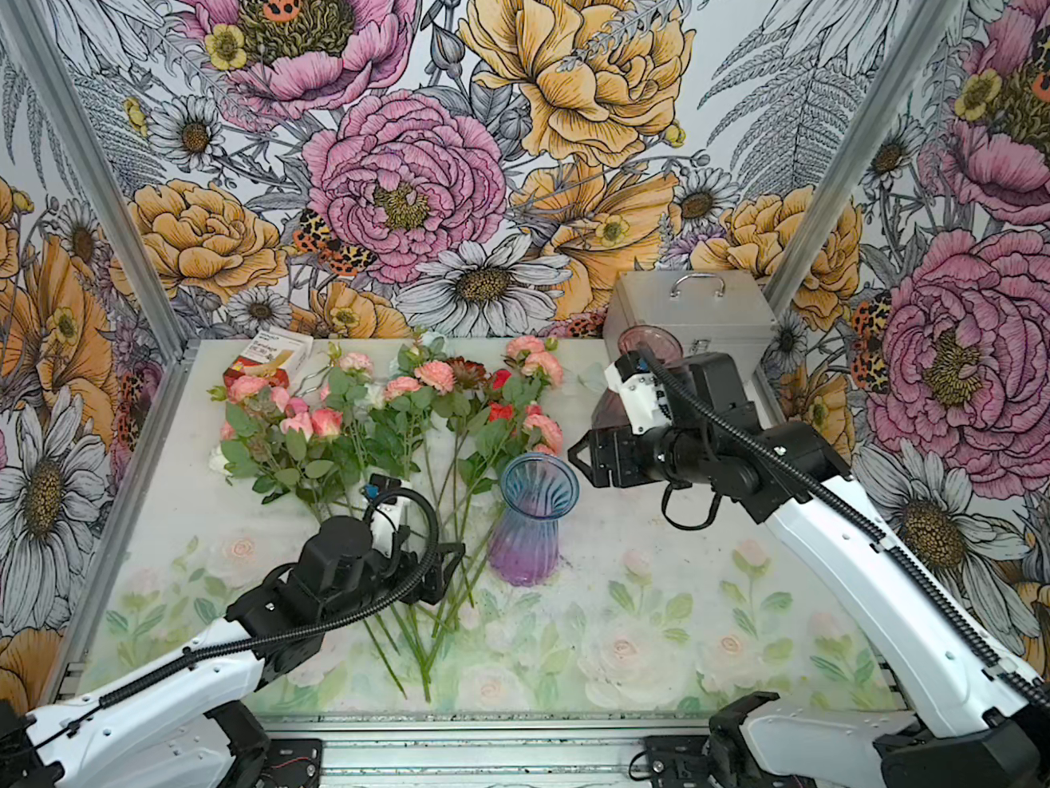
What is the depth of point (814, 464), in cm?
49.2
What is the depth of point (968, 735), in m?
0.394
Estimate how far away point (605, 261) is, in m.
1.135
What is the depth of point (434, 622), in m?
0.874
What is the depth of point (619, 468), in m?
0.646
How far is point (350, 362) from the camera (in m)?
1.117
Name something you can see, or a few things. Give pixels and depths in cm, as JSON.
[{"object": "red white small box", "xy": [275, 354], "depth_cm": 116.5}]
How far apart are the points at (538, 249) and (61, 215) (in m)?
0.775
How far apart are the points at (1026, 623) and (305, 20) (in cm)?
116.5
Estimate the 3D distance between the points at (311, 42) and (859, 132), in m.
0.826
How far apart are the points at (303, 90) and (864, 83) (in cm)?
82.6
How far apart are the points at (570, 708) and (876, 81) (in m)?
0.991
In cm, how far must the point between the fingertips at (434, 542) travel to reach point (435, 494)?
19.9
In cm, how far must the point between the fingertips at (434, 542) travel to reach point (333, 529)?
21.2
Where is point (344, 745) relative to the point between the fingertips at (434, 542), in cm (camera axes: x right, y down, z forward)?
-11.7, 26.1, -1.2
